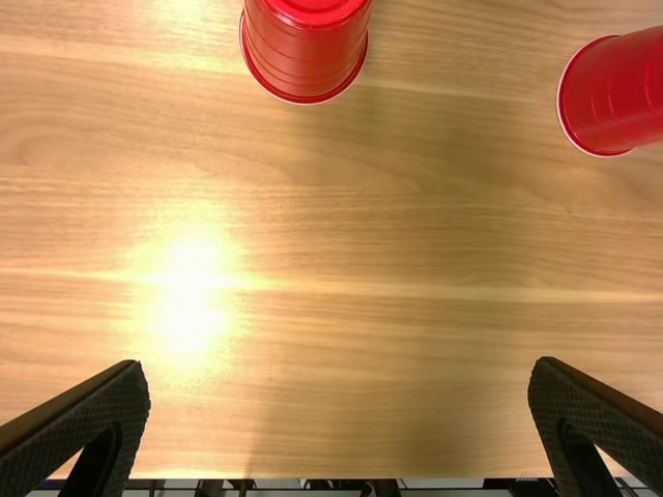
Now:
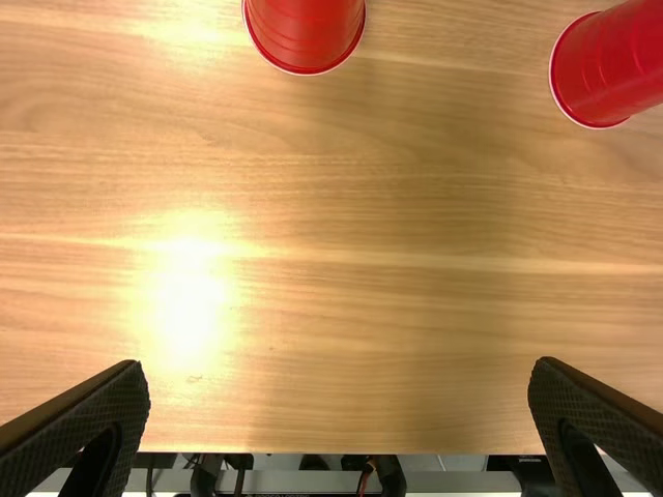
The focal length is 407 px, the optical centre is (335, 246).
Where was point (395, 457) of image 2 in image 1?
[394, 481]
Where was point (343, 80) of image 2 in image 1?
[344, 109]
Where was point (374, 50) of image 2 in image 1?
[377, 77]
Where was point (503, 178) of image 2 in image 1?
[508, 208]
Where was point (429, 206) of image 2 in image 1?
[431, 237]
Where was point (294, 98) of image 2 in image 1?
[294, 128]
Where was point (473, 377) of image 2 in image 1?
[473, 404]
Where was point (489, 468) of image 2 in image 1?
[486, 486]
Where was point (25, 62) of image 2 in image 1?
[15, 94]
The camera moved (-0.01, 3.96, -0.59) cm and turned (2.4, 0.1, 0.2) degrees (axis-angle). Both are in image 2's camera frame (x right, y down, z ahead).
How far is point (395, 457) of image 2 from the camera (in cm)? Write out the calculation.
In image 1: (394, 481)
Lens distortion: small
With the camera's turn undone = (394, 481) rotated by (-2.4, -0.1, -0.2) degrees = (396, 504)
Disparity in y = 504 − 457 = 47 px
Pixels from centre = 504 − 246 = 258 px
Depth = (focal length × move down − pixels from centre × move ahead) / disparity = (407 × 3.96 − 258 × (-0.59)) / 47 = (1611.72 − (-152.22)) / 47 = 1763.94 / 47 = 37.5 cm
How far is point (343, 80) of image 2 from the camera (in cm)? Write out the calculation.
In image 1: (344, 109)
Lens distortion: small
With the camera's turn undone = (344, 109) rotated by (-2.4, -0.1, -0.2) degrees = (343, 128)
Disparity in y = 128 − 80 = 48 px
Pixels from centre = 128 − 246 = -118 px
Depth = (focal length × move down − pixels from centre × move ahead) / disparity = (407 × 3.96 − (-118) × (-0.59)) / 48 = (1611.72 − 69.62) / 48 = 1542.1 / 48 = 32.1 cm
